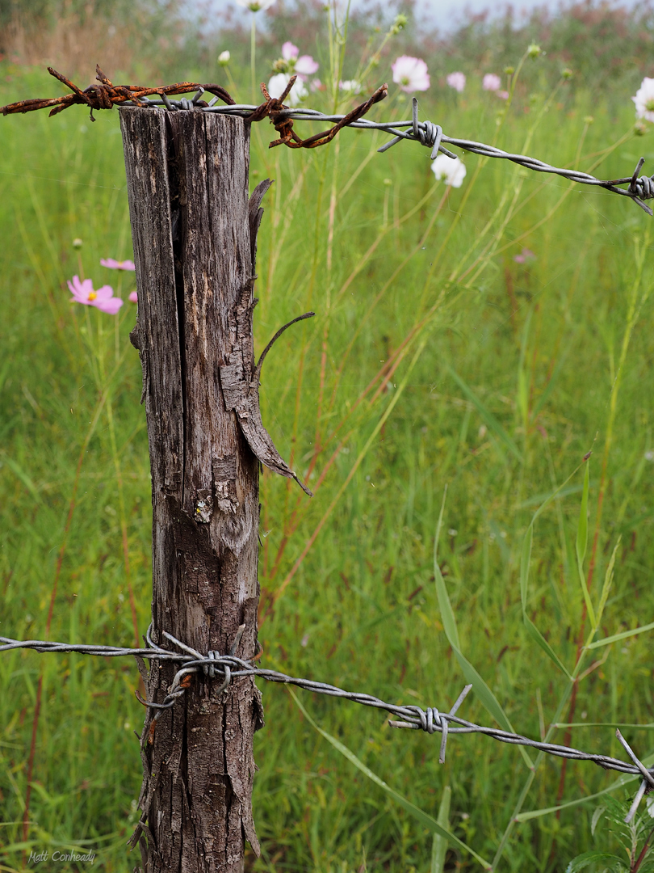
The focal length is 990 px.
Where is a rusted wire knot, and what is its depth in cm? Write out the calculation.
Location: (287, 121)
Edges: (245, 120), (386, 95)
Size in the image = sqrt((386 - 245)^2 + (120 - 95)^2) = 143 px
Physical size: about 11.5 cm
Depth = focal length * physical size / size in the image = 990 * 11.5 / 143 = 79.6 cm
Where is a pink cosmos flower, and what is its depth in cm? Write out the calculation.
Location: (94, 296)
Edges: (68, 284), (119, 306)
Size in the image = sqrt((119 - 68)^2 + (306 - 284)^2) = 56 px
Physical size: about 6.4 cm
Depth = focal length * physical size / size in the image = 990 * 6.4 / 56 = 113.1 cm
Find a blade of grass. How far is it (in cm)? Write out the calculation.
Location: (459, 655)
Edges: (444, 493), (527, 765)
Size in the image = sqrt((527 - 444)^2 + (765 - 493)^2) = 284 px
Physical size: about 25.5 cm
Depth = focal length * physical size / size in the image = 990 * 25.5 / 284 = 88.9 cm
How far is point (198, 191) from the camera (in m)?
0.766
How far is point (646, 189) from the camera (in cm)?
85.9
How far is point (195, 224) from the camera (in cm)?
77.4
